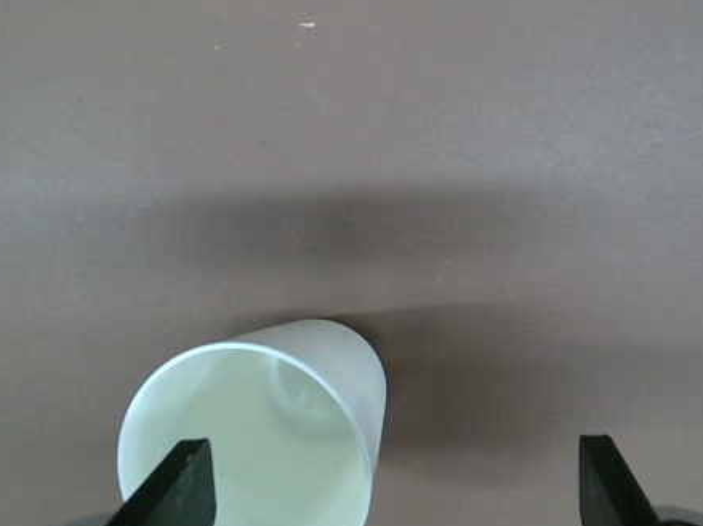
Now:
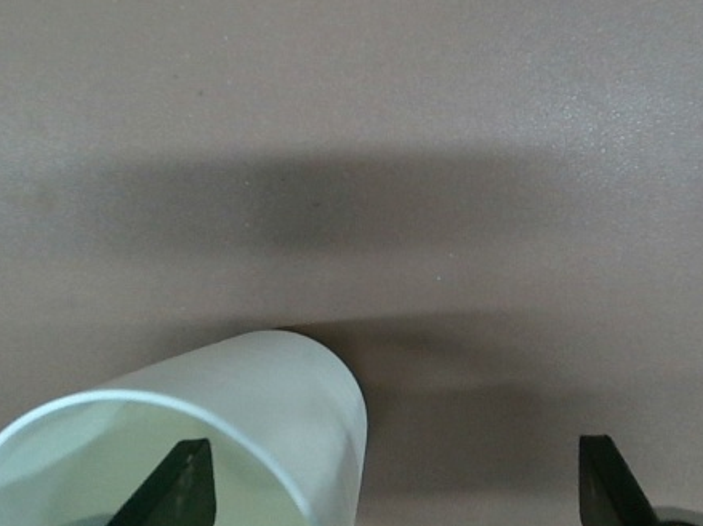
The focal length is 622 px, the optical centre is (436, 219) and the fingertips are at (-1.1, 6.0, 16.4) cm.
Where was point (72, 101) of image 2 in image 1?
[167, 150]
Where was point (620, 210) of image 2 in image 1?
[573, 227]
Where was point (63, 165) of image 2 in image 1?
[159, 197]
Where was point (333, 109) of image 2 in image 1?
[360, 155]
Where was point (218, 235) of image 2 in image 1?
[274, 249]
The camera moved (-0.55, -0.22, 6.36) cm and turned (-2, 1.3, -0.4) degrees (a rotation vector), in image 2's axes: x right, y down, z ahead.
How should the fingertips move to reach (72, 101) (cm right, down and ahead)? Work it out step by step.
In image 1: (167, 150)
Lens distortion: small
Without the rotation = (167, 150) rotated by (2, -1.3, 0.4) degrees = (149, 125)
Parallax in x = 149 - 72 = 77 px
Pixels from centre = 149 - 436 = -287 px
Depth = (focal length * move right - pixels from centre * move ahead) / parallax = (622 * (-0.55) - (-287) * 6.36) / 77 = (-342.1 - (-1825.32)) / 77 = 1483.22 / 77 = 19.3 cm
Right of the camera = (x - centre x) * depth / focal length = (72 - 436) * 19.3 / 622 = -11.3 cm
Down from the camera = (y - centre y) * depth / focal length = (101 - 219) * 19.3 / 622 = -3.7 cm
From the fingertips = (right, down, depth) - fingertips = (-11.3, -3.7, 19.3) - (-1.1, 6.0, 16.4) = (-10.2, -9.7, 2.9) cm
Is that point where the fingertips would close? no
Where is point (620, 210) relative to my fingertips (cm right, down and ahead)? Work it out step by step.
In image 1: (573, 227)
Lens distortion: small
Without the rotation = (573, 227) rotated by (2, -1.3, 0.4) degrees = (558, 206)
Parallax in x = 558 - 620 = -62 px
Pixels from centre = 558 - 436 = 122 px
Depth = (focal length * move right - pixels from centre * move ahead) / parallax = (622 * (-0.55) - 122 * 6.36) / (-62) = (-342.1 - 775.92) / (-62) = -1118.02 / (-62) = 18.0 cm
Right of the camera = (x - centre x) * depth / focal length = (620 - 436) * 18.0 / 622 = 5.3 cm
Down from the camera = (y - centre y) * depth / focal length = (210 - 219) * 18.0 / 622 = -0.3 cm
From the fingertips = (right, down, depth) - fingertips = (5.3, -0.3, 18.0) - (-1.1, 6.0, 16.4) = (6.4, -6.3, 1.6) cm
Is that point where the fingertips would close? no
